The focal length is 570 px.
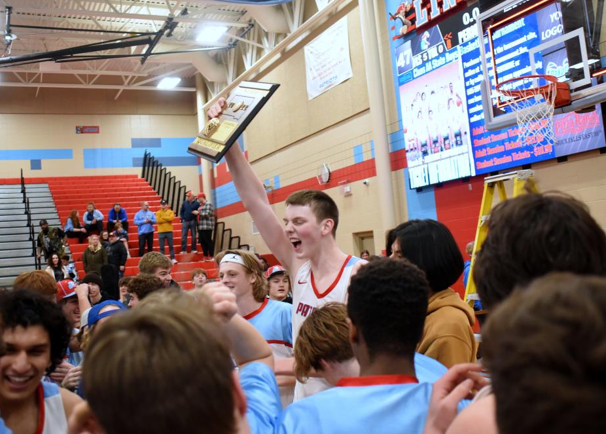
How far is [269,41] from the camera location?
1510cm

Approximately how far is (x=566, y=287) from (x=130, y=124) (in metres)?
22.8

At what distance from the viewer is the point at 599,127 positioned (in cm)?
721

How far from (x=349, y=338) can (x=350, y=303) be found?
41cm

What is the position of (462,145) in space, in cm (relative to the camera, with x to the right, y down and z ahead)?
(258, -115, 919)

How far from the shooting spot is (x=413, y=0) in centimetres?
1017

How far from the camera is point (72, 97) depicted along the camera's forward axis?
21843mm

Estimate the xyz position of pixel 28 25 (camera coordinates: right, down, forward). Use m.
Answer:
(-7.69, -5.37, 15.98)

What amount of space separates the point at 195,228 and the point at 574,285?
51.7 feet

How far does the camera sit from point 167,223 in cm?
1498

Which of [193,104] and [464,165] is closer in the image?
[464,165]

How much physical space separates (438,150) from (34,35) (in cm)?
1234

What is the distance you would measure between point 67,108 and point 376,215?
50.0 feet

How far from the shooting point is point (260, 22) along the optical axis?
1431 centimetres

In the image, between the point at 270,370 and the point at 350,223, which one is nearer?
the point at 270,370

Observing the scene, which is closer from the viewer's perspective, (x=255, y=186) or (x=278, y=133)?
(x=255, y=186)

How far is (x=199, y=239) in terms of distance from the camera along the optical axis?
1567 cm

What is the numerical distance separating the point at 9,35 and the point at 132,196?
6.73m

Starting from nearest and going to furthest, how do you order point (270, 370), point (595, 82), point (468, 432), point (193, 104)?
point (468, 432) → point (270, 370) → point (595, 82) → point (193, 104)

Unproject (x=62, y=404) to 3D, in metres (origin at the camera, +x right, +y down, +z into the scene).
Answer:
(-0.85, 0.67, 2.02)

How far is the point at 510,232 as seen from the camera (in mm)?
1287

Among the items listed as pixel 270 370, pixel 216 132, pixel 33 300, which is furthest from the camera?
pixel 216 132

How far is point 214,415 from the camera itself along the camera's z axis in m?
1.01
